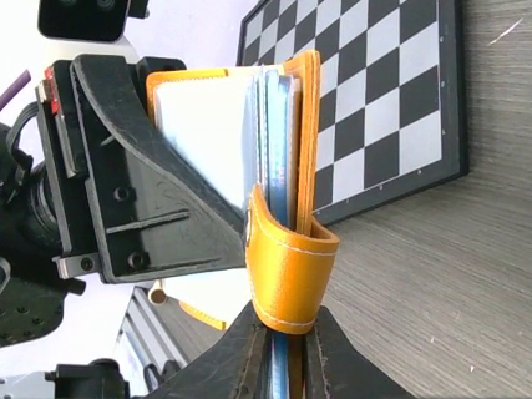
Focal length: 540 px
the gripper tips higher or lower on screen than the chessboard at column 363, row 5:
lower
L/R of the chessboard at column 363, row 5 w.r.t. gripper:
right
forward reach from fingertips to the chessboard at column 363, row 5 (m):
0.364
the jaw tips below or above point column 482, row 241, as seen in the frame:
below
